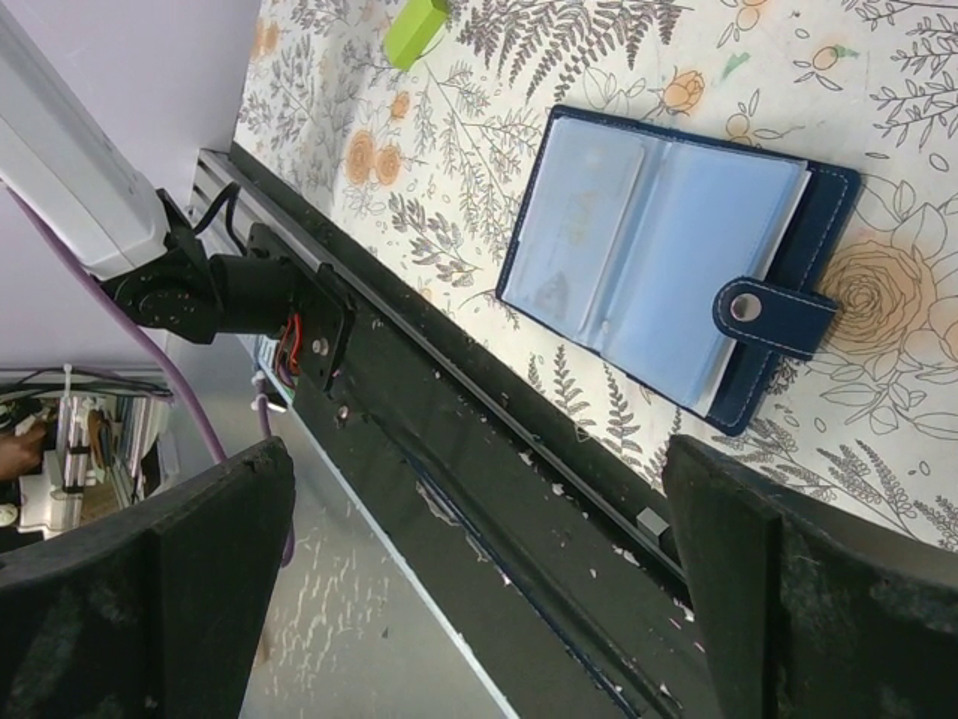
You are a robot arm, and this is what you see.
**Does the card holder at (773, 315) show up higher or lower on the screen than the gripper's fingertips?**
Higher.

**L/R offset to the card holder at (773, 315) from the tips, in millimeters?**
99 to the right

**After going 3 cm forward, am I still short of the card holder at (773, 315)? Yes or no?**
Yes.

